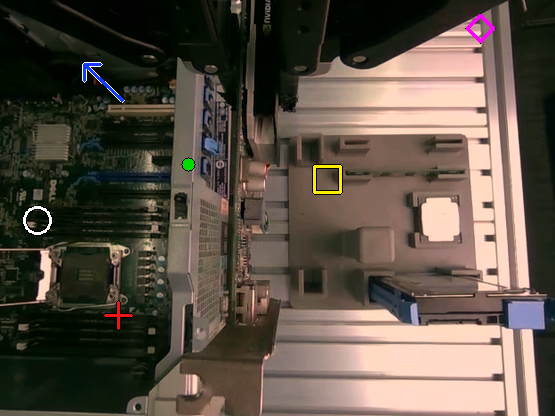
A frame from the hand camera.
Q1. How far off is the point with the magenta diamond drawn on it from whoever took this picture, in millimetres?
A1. 444 millimeters

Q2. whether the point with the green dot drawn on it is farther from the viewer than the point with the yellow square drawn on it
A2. no

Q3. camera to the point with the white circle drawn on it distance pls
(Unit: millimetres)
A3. 415 millimeters

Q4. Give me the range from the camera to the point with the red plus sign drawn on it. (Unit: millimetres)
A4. 402 millimeters

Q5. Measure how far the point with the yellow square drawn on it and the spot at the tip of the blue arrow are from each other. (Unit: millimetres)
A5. 301 millimeters

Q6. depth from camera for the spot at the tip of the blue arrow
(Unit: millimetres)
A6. 376 millimeters

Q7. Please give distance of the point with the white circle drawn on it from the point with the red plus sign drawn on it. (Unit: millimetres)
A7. 150 millimeters

